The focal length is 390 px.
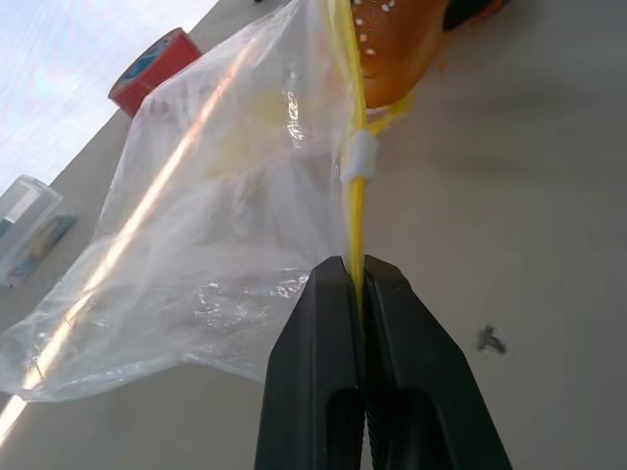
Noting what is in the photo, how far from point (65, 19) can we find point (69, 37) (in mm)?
29

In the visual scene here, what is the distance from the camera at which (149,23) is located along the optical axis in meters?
0.74

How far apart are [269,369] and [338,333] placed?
0.01 metres

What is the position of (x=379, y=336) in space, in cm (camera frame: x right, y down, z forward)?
(1.2, 1.8, 6.8)

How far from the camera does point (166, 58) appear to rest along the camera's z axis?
39.1 centimetres

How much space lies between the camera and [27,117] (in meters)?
0.67

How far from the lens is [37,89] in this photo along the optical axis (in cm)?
66.8

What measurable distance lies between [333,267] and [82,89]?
2.653 ft

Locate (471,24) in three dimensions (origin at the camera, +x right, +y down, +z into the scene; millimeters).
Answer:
(90, -120, 217)

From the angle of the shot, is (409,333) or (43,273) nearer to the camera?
(409,333)

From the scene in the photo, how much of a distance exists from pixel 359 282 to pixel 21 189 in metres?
0.46

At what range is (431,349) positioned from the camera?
0.07 metres

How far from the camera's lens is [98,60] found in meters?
0.71

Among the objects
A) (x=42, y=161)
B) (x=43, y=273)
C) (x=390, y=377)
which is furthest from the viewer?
(x=42, y=161)

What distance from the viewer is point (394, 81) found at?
176 mm

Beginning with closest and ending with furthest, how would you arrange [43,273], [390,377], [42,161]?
[390,377]
[43,273]
[42,161]

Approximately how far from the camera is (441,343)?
0.218 ft

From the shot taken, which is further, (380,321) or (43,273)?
(43,273)

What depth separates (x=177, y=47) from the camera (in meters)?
0.40

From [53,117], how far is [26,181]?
0.38m

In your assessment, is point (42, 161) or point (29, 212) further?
point (42, 161)

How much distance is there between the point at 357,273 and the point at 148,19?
2.789ft

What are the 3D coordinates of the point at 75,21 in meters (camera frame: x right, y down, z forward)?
(-0.415, -0.379, 0.670)
